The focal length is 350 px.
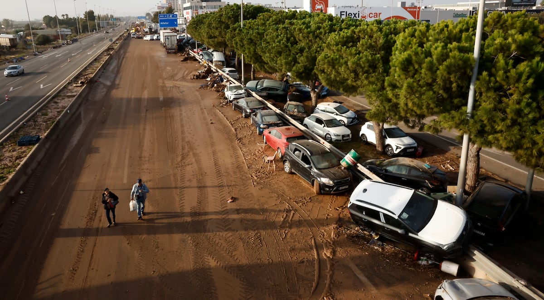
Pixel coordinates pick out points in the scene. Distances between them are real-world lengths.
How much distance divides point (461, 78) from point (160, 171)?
11601 mm

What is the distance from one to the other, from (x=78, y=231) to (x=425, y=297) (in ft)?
32.0

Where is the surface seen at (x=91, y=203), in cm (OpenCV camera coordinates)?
(-634, 186, 1213)

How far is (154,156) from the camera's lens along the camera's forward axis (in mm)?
16266

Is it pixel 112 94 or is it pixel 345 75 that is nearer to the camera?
pixel 345 75

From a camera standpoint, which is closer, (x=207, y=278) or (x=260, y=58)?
(x=207, y=278)

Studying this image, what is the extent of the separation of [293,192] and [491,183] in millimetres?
6622

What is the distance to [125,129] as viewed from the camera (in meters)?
20.1

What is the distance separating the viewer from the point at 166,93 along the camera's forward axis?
29641mm

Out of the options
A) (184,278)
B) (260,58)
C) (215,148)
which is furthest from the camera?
(260,58)

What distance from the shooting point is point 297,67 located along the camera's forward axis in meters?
20.7

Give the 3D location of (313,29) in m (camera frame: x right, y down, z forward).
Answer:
(2.36, -6.92, 19.91)

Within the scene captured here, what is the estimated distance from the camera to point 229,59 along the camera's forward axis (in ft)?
151

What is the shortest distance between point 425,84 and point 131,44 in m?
79.1

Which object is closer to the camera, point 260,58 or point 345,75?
point 345,75

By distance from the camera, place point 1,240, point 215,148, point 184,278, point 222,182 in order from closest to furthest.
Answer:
point 184,278 < point 1,240 < point 222,182 < point 215,148

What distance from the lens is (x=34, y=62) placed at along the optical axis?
2077 inches

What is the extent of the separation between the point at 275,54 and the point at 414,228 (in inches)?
644

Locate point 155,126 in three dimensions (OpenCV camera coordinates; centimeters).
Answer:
(-693, -140, 2059)

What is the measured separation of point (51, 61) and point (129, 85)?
2990cm

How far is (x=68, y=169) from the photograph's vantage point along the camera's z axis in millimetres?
14914

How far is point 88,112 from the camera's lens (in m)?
23.7

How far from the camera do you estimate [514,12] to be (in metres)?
9.88
